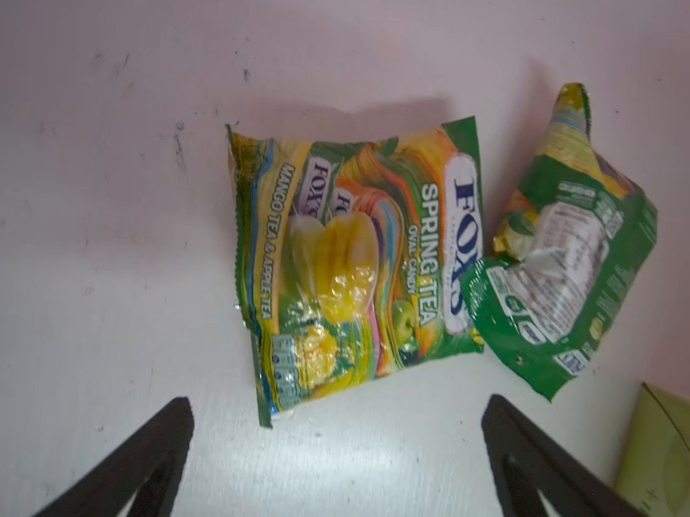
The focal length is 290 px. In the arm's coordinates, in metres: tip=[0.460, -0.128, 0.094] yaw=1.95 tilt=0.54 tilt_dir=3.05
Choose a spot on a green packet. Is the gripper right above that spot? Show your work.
Green packet: at (576, 235)
Spot straight below the gripper: (301, 361)
Error right in the image: about 0.145 m
Error up in the image: about 0.058 m
Image right, in the arm's axes = (cos(yaw), sin(yaw)) = (cos(1.95), sin(1.95)) = (-0.370, 0.929)
Image up, in the arm's axes = (-sin(yaw), cos(yaw)) = (-0.929, -0.370)
Move = error right * image right + error up * image up = 0.145 * (-0.370, 0.929) + 0.058 * (-0.929, -0.370) = (-0.108, 0.113) m
New position = tip + move = (0.460, -0.128) + (-0.108, 0.113) = (0.352, -0.015) m
Distance to move = sqrt((-0.108)^2 + 0.113^2) = 0.156 m
Lined up (within 0.02 m)? 0.156 >= 0.02, so no
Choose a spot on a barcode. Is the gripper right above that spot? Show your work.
Barcode: at (573, 360)
Spot straight below the gripper: (301, 361)
Error right in the image: about 0.173 m
Error up in the image: about -0.015 m
Image right, in the arm's axes = (cos(yaw), sin(yaw)) = (cos(1.95), sin(1.95)) = (-0.370, 0.929)
Image up, in the arm's axes = (-sin(yaw), cos(yaw)) = (-0.929, -0.370)
Move = error right * image right + error up * image up = 0.173 * (-0.370, 0.929) + (-0.015) * (-0.929, -0.370) = (-0.050, 0.166) m
New position = tip + move = (0.460, -0.128) + (-0.050, 0.166) = (0.410, 0.038) m
Distance to move = sqrt((-0.050)^2 + 0.166^2) = 0.173 m
Lined up (within 0.02 m)? 0.173 >= 0.02, so no
